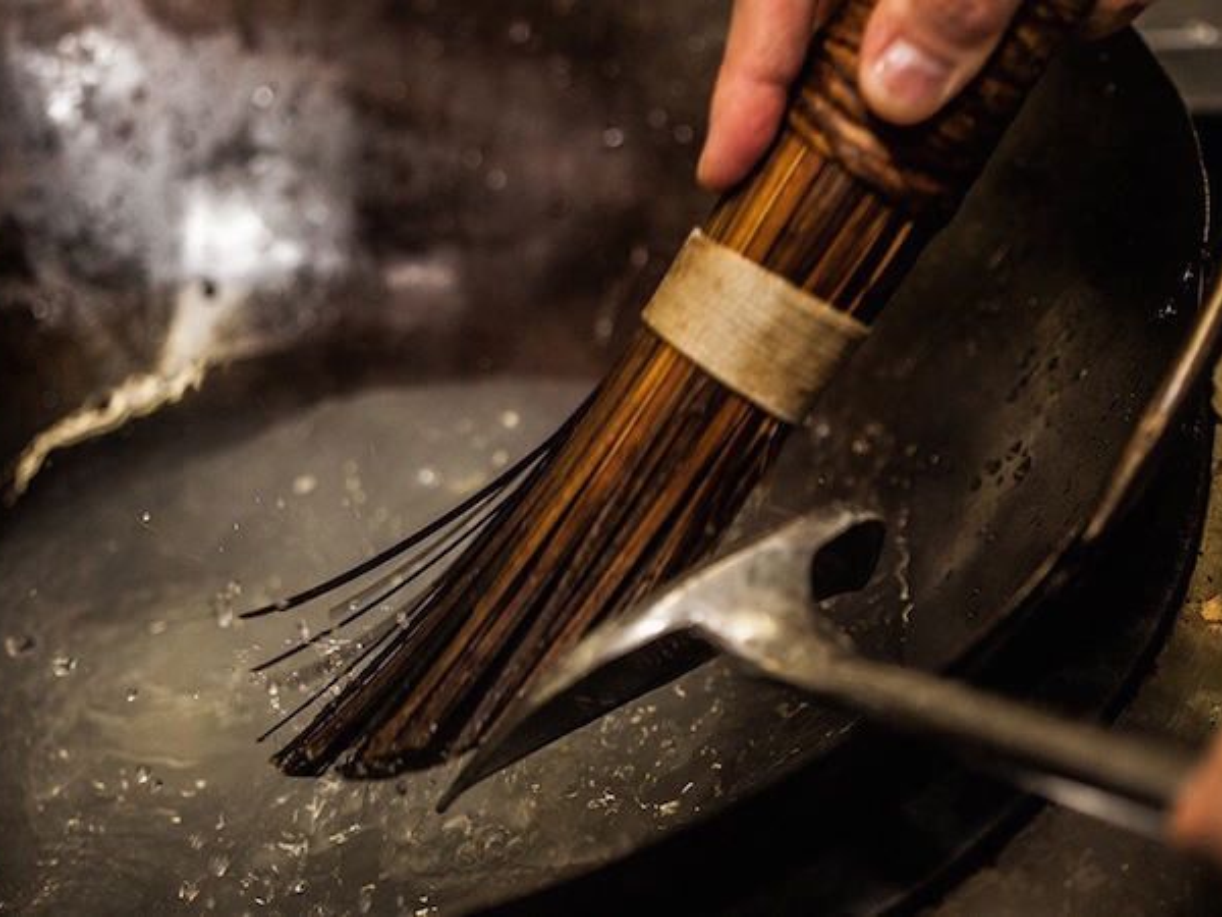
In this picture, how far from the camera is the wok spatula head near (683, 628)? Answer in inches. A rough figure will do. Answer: The camera is separated from the wok spatula head near (683, 628) by 17 inches.
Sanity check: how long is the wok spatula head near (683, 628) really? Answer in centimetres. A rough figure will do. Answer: Based on the photo, the length of the wok spatula head near (683, 628) is estimated at 11 centimetres.
